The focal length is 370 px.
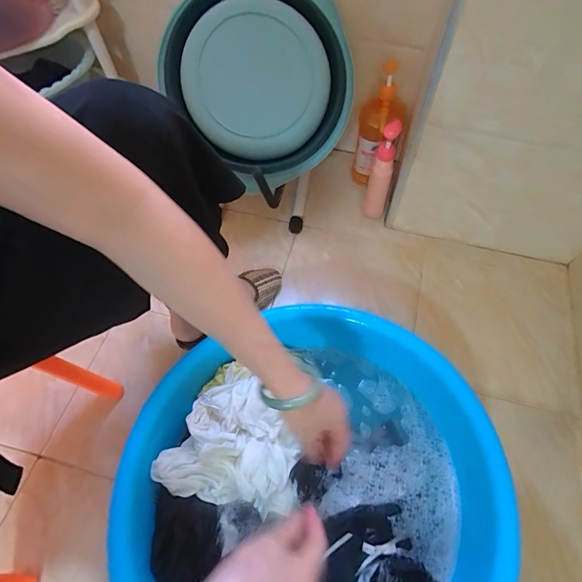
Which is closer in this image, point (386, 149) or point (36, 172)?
point (36, 172)

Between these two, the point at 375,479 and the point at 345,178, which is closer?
the point at 375,479

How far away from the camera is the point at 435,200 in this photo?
777mm

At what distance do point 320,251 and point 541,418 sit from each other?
1.764 ft

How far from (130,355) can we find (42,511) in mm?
273

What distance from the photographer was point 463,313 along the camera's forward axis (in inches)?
29.95

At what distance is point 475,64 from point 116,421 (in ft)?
2.690

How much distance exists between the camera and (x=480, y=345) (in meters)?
0.726

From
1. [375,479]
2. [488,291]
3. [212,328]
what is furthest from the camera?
[488,291]

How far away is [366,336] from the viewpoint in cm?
59.2

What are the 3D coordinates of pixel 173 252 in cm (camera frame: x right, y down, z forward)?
(-9.0, -3.0, 29.1)

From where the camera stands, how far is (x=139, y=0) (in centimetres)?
84.0

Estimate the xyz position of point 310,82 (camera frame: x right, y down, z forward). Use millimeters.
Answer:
(40, -403, 706)

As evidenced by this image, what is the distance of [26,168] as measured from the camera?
22.3cm

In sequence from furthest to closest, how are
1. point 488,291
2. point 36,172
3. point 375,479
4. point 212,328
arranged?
point 488,291, point 375,479, point 212,328, point 36,172

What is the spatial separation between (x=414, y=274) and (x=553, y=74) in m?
0.420

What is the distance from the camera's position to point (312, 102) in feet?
2.338

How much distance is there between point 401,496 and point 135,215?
20.42 inches

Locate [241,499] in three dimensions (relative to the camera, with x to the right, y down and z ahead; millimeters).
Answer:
(-69, 297, 541)

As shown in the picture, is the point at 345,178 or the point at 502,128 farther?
the point at 345,178

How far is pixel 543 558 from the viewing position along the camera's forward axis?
21.92 inches

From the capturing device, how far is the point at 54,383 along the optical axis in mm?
703

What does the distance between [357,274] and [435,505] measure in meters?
0.453
